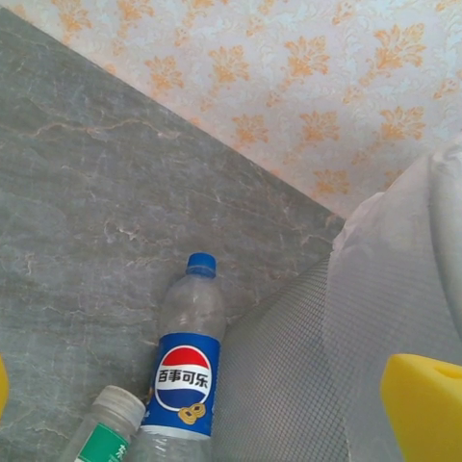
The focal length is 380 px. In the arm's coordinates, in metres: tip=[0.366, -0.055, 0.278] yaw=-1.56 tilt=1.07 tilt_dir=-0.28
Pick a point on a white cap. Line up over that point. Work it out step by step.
White cap: pixel (115, 398)
Going straight down, the gripper lands at: (46, 433)
Error right in the picture ≈ 0.042 m
Error up in the picture ≈ 0.024 m
Picture right, in the arm's axes = (cos(yaw), sin(yaw)) = (cos(-1.56), sin(-1.56)) = (0.011, -1.000)
Picture up, in the arm's axes = (-sin(yaw), cos(yaw)) = (1.000, 0.011)
Move = error right · picture right + error up · picture up = 0.042 · (0.011, -1.000) + 0.024 · (1.000, 0.011) = (0.024, -0.042) m
New position = tip + move = (0.366, -0.055) + (0.024, -0.042) = (0.390, -0.097) m
Distance to move = √(0.024² + (-0.042)²) = 0.048 m
Lined up before the move (within 0.02 m)? 0.048 ≥ 0.02, so no
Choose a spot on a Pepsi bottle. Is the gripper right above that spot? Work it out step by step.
Pepsi bottle: pixel (177, 423)
Going straight down, the gripper lands at: (46, 433)
Error right in the picture ≈ 0.088 m
Error up in the picture ≈ 0.006 m
Picture right, in the arm's axes = (cos(yaw), sin(yaw)) = (cos(-1.56), sin(-1.56)) = (0.011, -1.000)
Picture up, in the arm's axes = (-sin(yaw), cos(yaw)) = (1.000, 0.011)
Move = error right · picture right + error up · picture up = 0.088 · (0.011, -1.000) + 0.006 · (1.000, 0.011) = (0.007, -0.088) m
New position = tip + move = (0.366, -0.055) + (0.007, -0.088) = (0.373, -0.143) m
Distance to move = √(0.007² + (-0.088)²) = 0.088 m
Lined up (within 0.02 m)? 0.088 ≥ 0.02, so no
